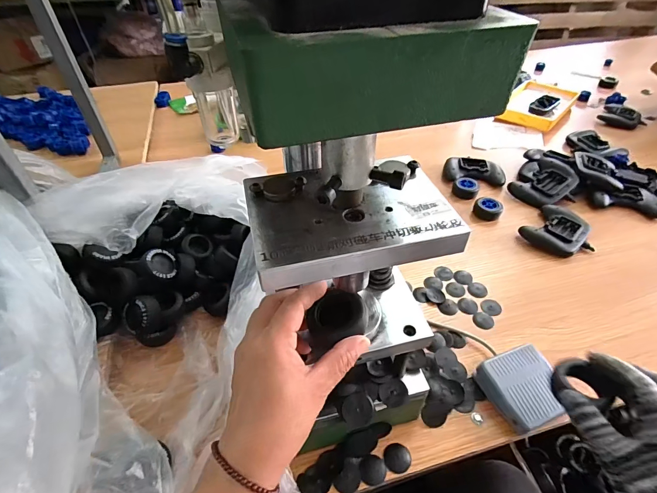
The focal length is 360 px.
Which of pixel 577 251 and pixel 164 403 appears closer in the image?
pixel 164 403

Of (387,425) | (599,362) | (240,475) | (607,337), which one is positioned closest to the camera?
(240,475)

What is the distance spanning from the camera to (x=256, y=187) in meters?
0.25

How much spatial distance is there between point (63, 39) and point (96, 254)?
1.331 ft

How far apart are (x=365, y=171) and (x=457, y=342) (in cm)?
36.6

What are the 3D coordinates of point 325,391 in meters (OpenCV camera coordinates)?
(-0.002, 0.101, 0.248)

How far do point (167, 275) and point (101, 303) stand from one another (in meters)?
0.09

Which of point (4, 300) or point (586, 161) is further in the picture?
point (586, 161)

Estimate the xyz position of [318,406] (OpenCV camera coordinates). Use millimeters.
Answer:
(-7, 110, 244)

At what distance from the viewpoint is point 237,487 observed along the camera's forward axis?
0.681 ft

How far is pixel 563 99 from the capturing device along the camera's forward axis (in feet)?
3.49

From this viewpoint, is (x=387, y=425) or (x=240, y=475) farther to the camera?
(x=387, y=425)

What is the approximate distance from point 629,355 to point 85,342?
0.69 m

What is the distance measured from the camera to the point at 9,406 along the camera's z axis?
214mm

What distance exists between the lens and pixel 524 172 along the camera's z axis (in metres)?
0.82

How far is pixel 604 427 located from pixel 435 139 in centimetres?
84.7

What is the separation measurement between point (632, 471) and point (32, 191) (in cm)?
66.7

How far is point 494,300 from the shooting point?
566 mm

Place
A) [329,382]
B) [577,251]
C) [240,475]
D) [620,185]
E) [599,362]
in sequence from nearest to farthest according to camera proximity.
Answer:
[240,475], [329,382], [599,362], [577,251], [620,185]

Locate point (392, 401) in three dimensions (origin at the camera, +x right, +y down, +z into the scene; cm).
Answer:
(6.4, 15.6, 35.8)

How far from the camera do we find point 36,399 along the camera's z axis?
8.80 inches

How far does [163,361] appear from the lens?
1.569 feet

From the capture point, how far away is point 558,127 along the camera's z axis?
102.3cm
